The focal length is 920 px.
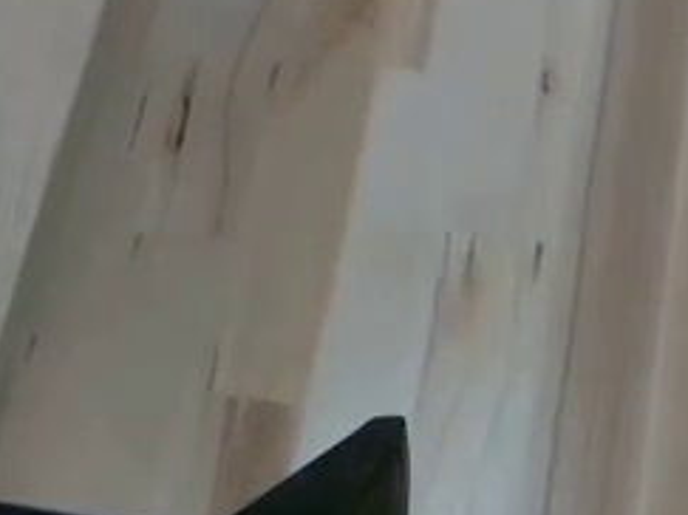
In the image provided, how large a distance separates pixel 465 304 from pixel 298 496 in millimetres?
281

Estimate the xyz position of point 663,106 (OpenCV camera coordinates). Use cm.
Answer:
(13.1, -6.3, 36.4)

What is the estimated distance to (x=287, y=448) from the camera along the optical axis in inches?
14.14

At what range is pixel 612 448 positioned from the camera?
1.072 ft

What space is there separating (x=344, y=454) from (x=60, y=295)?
1.087ft

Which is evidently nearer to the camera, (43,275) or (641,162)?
(43,275)

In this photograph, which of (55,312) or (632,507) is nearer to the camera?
(632,507)

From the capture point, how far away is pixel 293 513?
0.079 m

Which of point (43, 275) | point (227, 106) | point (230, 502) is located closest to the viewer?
point (43, 275)

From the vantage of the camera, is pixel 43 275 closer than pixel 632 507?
Yes

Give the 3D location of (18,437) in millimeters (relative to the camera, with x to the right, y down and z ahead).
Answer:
(-128, 72, 389)

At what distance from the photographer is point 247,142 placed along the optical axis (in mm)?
406

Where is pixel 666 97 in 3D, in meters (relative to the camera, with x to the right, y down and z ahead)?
(0.133, -0.066, 0.365)

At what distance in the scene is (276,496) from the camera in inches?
3.30

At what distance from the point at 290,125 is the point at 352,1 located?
6.5cm

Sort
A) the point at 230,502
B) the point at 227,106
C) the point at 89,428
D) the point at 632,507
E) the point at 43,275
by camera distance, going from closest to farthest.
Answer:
1. the point at 43,275
2. the point at 632,507
3. the point at 230,502
4. the point at 89,428
5. the point at 227,106

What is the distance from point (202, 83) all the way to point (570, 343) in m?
0.199

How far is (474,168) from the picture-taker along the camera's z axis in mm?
376

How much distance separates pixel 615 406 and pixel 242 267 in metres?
0.161

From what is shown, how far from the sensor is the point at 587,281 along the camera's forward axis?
0.349 m

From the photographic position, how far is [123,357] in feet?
1.275

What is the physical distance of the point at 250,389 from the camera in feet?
1.216

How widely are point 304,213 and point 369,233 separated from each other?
0.029m
